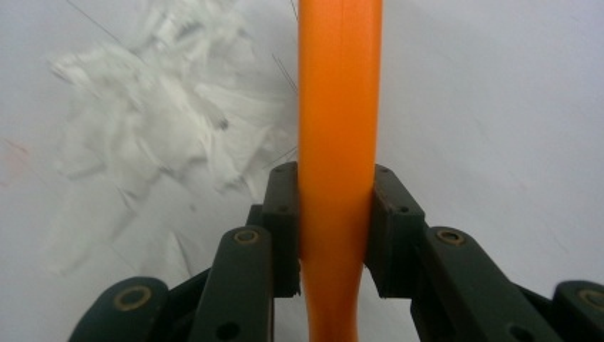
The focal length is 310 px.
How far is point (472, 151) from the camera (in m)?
0.164
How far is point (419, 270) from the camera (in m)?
0.075
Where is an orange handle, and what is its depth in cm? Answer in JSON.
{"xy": [339, 107], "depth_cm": 8.0}
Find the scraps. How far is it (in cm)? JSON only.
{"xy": [164, 107], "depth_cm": 17.4}
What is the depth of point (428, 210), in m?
0.160
